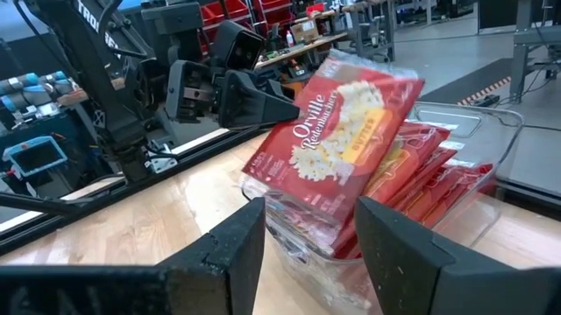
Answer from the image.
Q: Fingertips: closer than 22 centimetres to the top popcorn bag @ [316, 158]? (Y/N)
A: Y
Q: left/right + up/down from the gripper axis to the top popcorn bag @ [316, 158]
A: right 1.8 centimetres and down 2.5 centimetres
